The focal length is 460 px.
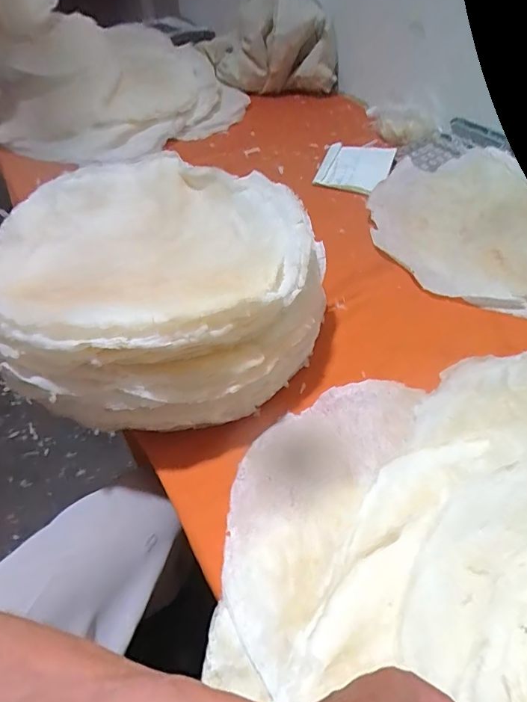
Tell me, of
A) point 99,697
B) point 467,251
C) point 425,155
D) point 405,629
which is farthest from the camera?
point 425,155

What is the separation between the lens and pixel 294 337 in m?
0.48

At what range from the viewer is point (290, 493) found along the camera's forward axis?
44.0 cm

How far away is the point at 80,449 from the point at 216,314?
86.6cm

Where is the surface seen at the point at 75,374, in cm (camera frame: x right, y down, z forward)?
(-16.4, 2.0, 39.4)

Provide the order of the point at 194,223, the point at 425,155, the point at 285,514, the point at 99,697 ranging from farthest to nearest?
1. the point at 425,155
2. the point at 194,223
3. the point at 285,514
4. the point at 99,697

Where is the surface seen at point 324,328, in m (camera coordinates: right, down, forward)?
(0.078, -0.029, 0.595)

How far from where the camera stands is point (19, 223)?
548mm

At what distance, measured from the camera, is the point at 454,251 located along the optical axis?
2.289ft

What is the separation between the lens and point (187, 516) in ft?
1.46

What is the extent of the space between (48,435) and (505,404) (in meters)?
0.99

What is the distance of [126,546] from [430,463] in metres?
0.31

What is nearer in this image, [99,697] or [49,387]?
[99,697]

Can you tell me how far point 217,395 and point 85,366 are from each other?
0.12 m

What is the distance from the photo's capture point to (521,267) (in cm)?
69.8

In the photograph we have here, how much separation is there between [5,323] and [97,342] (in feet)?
0.27

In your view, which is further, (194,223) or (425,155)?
(425,155)

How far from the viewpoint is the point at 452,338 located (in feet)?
1.99

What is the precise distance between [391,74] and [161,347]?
3.318 ft

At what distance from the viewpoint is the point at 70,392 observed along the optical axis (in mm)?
404

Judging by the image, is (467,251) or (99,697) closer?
(99,697)

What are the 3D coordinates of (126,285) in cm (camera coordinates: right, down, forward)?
(-14.6, -7.0, 48.3)

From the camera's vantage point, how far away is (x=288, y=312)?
45.7cm
